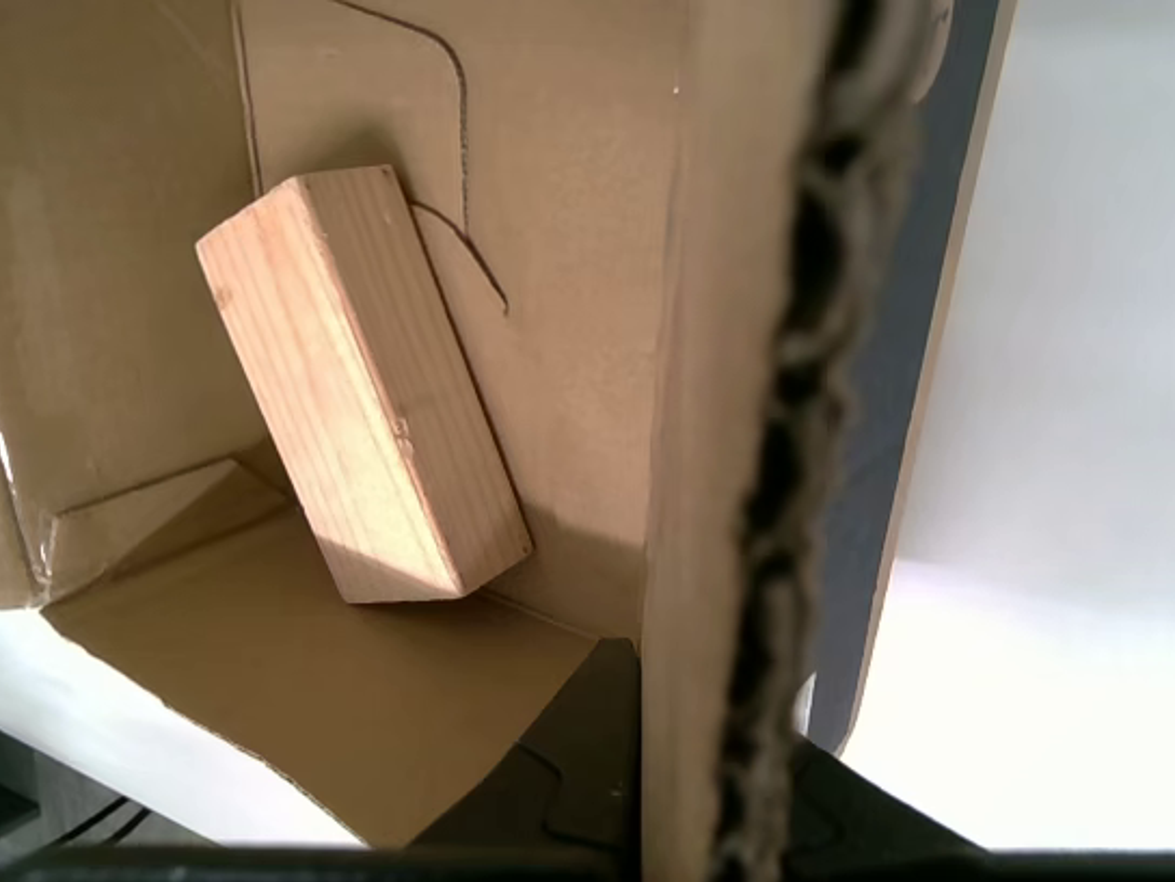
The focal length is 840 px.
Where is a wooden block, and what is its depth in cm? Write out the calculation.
Pixel: (320, 275)
Opposite edges: (284, 184), (449, 598)
Size in pixels = √((449 - 284)² + (598 - 184)²) = 446 px
Real size ≈ 12.5 cm
Depth = focal length · real size / size in pixels = 840 · 12.5 / 446 = 23.5 cm
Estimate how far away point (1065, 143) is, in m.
0.17
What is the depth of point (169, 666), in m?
0.25
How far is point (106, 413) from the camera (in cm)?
27.3
